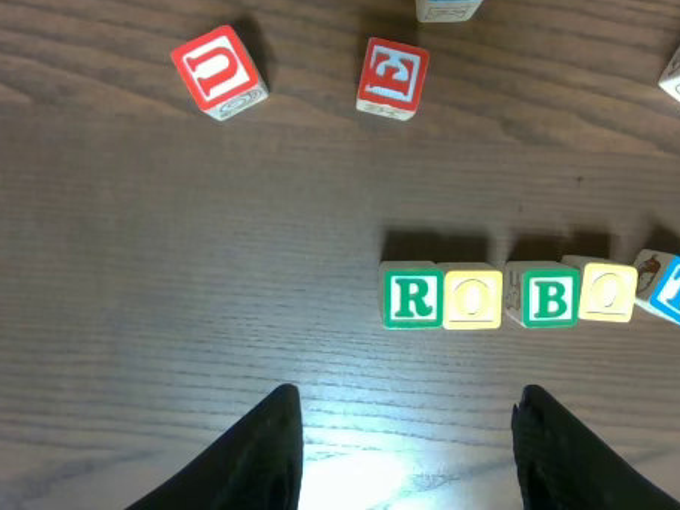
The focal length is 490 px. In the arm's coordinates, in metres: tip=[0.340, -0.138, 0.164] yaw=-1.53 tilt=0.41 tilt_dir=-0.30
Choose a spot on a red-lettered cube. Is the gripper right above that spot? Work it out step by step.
Red-lettered cube: pixel (213, 61)
Going straight down, the gripper lands at: (358, 280)
Offset right in the picture ≈ -0.067 m
Offset up in the picture ≈ 0.106 m
Picture right, in the arm's axes = (cos(yaw), sin(yaw)) = (cos(-1.53), sin(-1.53)) = (0.041, -0.999)
Picture up, in the arm's axes = (-sin(yaw), cos(yaw)) = (0.999, 0.041)
Move = offset right * picture right + offset up * picture up = -0.067 * (0.041, -0.999) + 0.106 * (0.999, 0.041) = (0.103, 0.071) m
Target = tip + move = (0.340, -0.138) + (0.103, 0.071) = (0.443, -0.067) m
Length of the move = sqrt(0.103^2 + 0.071^2) = 0.125 m
Lined up (within 0.02 m)? 0.125 >= 0.02, so no
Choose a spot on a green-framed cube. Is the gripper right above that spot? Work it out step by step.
Green-framed cube: pixel (412, 279)
Going straight down, the gripper lands at: (358, 280)
Offset right in the picture ≈ 0.025 m
Offset up in the picture ≈ 0.005 m
Picture right, in the arm's axes = (cos(yaw), sin(yaw)) = (cos(-1.53), sin(-1.53)) = (0.041, -0.999)
Picture up, in the arm's axes = (-sin(yaw), cos(yaw)) = (0.999, 0.041)
Move = offset right * picture right + offset up * picture up = 0.025 * (0.041, -0.999) + 0.005 * (0.999, 0.041) = (0.006, -0.025) m
Target = tip + move = (0.340, -0.138) + (0.006, -0.025) = (0.346, -0.163) m
Length of the move = sqrt(0.006^2 + (-0.025)^2) = 0.026 m
Lined up (within 0.02 m)? 0.026 >= 0.02, so no
